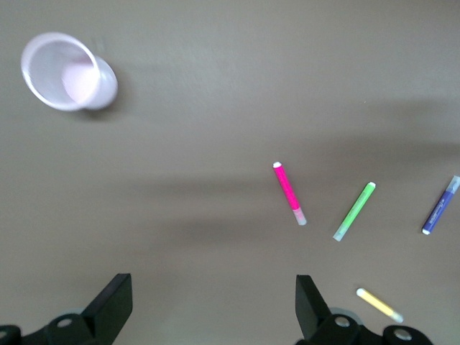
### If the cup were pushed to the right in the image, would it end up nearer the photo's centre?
Yes

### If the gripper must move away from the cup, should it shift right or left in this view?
Right

